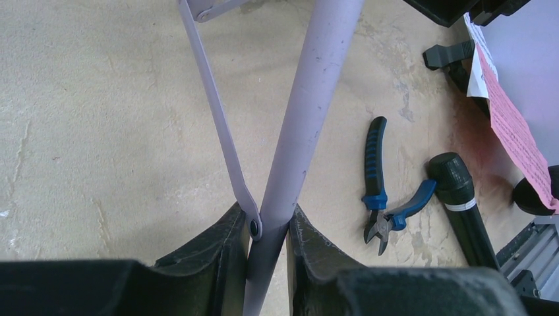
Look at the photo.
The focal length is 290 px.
Give me the side offset to the black microphone, measured from the fingertips.
A. right by 213 millimeters B. left by 213 millimeters
A
Compute the lateral displacement of the lilac tripod leg from the center of the fingertips.
A. right by 22 millimeters B. left by 22 millimeters
A
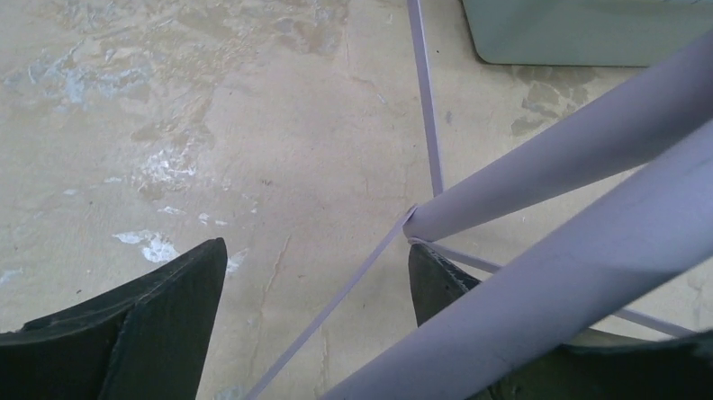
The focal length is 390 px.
Give me the side offset to the lilac tripod leg at column 637, row 238, measured from the fingertips.
A. left by 46 millimeters B. right by 46 millimeters
B
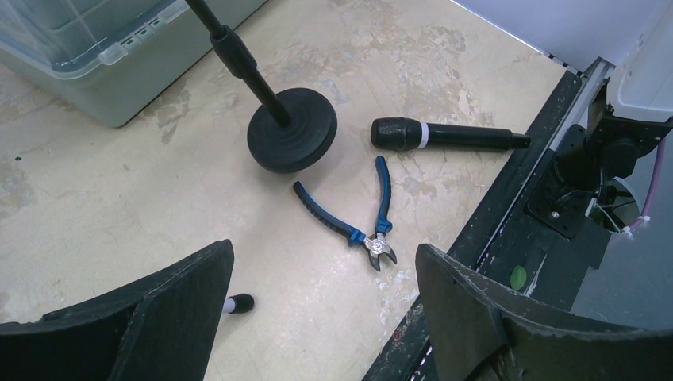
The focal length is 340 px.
Give me the side offset to the black round-based stand at column 293, row 122, measured from the fingertips.
A. right by 45 millimeters B. left by 45 millimeters
B
